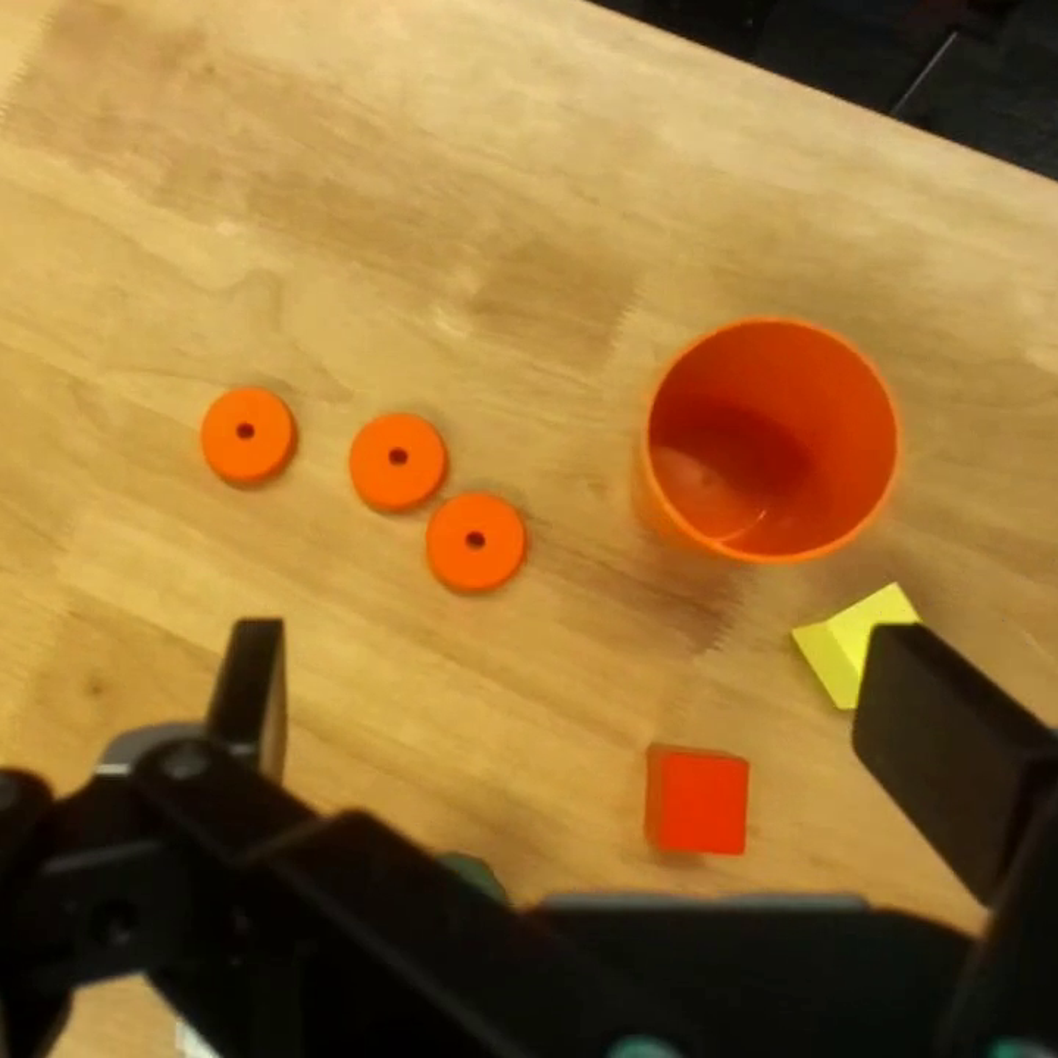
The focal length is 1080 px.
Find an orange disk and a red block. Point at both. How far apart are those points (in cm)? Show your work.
Orange disk: pixel (400, 457), depth ≈ 41.8 cm
Red block: pixel (694, 776), depth ≈ 36.7 cm
Gap in the image plane ≈ 14.9 cm
Depth gap = 41.8 - 36.7 = 5.1 cm
Distance = sqrt(gap in the image plane^2 + depth gap^2) = sqrt(14.9^2 + 5.1^2) = 15.7 cm
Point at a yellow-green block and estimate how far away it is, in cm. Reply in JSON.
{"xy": [830, 641], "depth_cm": 37.8}
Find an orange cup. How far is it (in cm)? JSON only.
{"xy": [772, 420], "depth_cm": 39.3}
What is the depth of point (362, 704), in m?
0.411
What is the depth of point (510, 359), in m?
0.422
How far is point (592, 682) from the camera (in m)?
0.406
